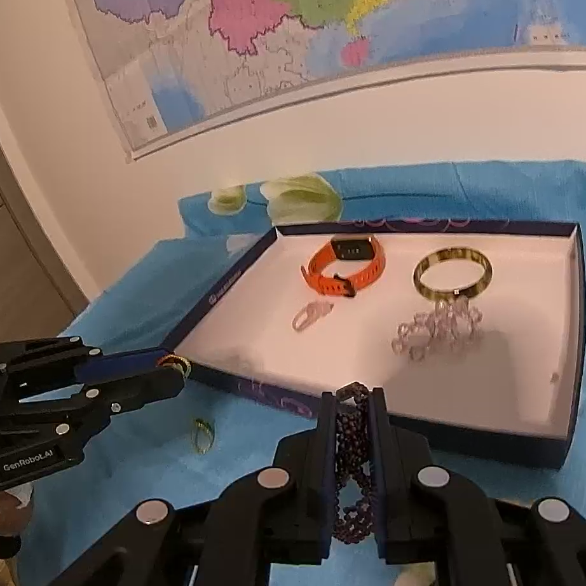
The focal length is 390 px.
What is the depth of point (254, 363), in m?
0.291
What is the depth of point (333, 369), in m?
0.262
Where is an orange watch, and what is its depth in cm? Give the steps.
Position in the image: (365, 248)
Endpoints: (318, 292), (376, 239)
Size in the image = √((376 − 318)² + (292 − 239)²) = 79 px
Real size ≈ 6.9 cm
Depth = focal length × real size / size in the image = 390 × 6.9 / 79 = 34.1 cm
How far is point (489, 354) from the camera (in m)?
0.230
